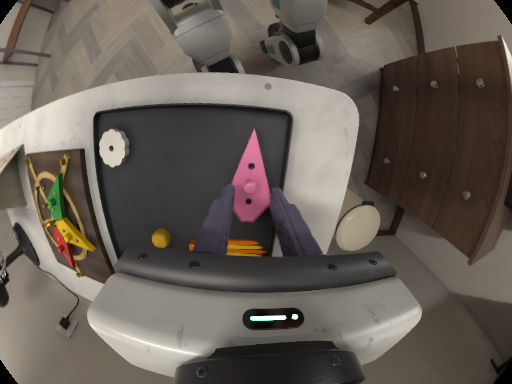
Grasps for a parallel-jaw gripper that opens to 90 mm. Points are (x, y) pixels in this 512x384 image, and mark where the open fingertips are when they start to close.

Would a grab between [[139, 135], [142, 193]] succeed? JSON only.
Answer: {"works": false, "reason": "misses"}

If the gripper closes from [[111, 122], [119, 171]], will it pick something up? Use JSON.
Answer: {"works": true}

